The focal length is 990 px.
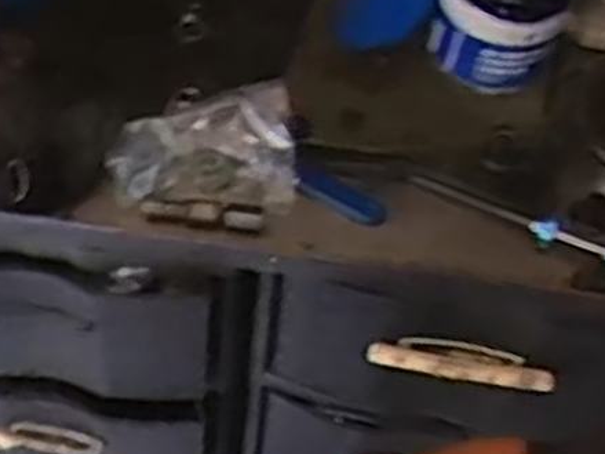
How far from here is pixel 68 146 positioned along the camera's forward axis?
75.9cm

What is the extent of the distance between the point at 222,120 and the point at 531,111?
0.854 feet

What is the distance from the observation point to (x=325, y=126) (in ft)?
2.72

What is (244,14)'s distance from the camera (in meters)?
0.91

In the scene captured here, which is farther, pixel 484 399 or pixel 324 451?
pixel 324 451

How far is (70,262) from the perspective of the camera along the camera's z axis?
2.583ft

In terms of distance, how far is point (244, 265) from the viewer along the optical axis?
75.7 centimetres

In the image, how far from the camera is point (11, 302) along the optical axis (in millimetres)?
827

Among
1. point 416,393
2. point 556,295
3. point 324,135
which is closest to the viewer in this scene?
point 556,295

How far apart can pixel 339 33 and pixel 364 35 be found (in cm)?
2.2

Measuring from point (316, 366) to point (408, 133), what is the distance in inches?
9.10

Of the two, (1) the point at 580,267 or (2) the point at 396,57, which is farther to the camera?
(2) the point at 396,57

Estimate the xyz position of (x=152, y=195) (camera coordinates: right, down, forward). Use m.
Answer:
(-0.117, -0.024, 0.762)

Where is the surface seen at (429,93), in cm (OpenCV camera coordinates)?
(10.5, -11.4, 86.1)

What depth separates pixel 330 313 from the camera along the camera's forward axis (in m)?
0.84

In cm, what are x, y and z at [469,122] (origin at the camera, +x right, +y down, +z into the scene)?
(13.3, -8.7, 83.6)

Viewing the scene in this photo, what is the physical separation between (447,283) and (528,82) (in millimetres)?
210

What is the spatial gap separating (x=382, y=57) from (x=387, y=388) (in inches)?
11.44

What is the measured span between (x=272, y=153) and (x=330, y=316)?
0.491 ft

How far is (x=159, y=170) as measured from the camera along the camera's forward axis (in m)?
0.78

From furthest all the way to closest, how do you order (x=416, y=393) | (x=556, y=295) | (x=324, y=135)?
(x=416, y=393) > (x=324, y=135) > (x=556, y=295)

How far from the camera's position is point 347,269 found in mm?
754
